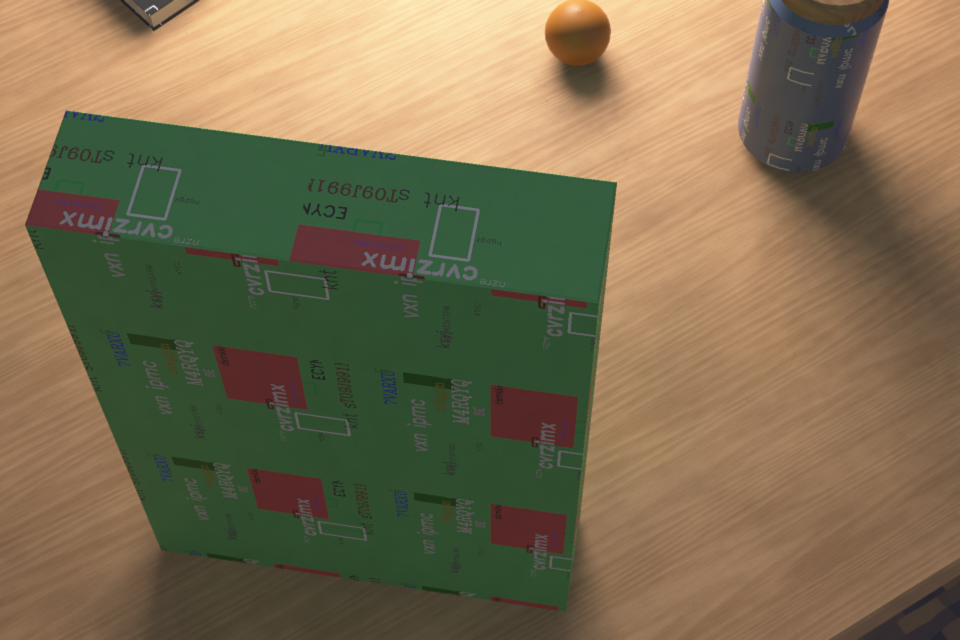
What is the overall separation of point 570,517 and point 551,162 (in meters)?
0.301

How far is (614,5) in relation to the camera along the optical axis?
3.503 ft

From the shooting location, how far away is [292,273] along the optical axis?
2.042 feet

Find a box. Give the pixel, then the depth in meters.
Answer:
(335, 349), 0.667 meters

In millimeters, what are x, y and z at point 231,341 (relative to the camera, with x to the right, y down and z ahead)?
(-98, 8, 675)

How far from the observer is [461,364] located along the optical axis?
2.167ft

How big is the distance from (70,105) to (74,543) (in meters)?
0.286

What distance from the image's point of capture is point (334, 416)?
0.717m

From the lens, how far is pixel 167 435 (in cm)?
76.0

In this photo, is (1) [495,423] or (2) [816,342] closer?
(1) [495,423]

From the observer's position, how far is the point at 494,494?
75.8 cm

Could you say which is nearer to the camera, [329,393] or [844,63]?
[329,393]

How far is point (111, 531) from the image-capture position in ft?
2.917

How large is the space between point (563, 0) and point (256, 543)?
41.2 cm

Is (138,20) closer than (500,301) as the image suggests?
No

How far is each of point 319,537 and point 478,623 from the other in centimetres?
9.5

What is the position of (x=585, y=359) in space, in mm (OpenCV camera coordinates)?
(39, 15, 641)

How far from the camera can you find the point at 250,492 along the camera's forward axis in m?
0.800
